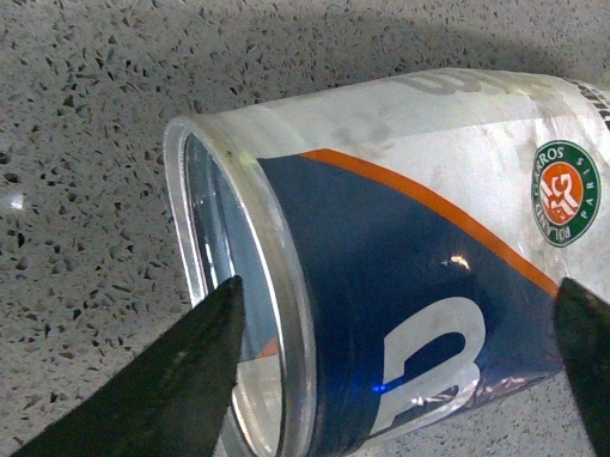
How far vertically does the can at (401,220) sit from the gripper's forward line, in the gripper's own frame (cm)? Count down as positive.
Answer:
-2
distance from camera to the can (cm)?
Answer:
9
